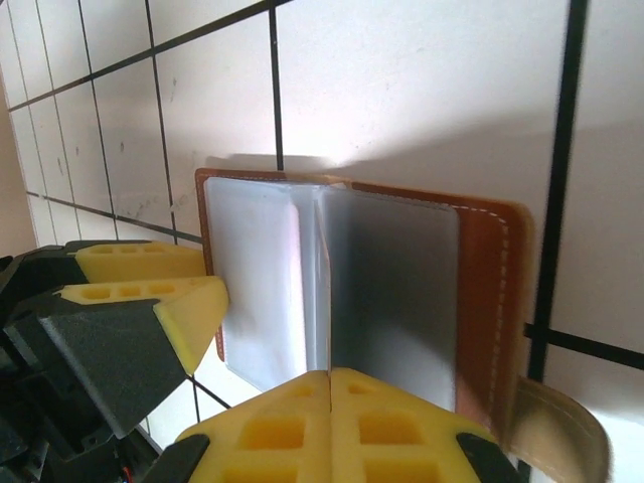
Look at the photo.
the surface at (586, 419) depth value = 95 mm
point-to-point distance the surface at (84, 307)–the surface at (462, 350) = 126 mm
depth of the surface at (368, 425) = 70 mm
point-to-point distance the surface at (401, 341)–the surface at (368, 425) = 52 mm
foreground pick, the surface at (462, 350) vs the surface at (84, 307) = the surface at (462, 350)
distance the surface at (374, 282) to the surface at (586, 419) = 63 mm
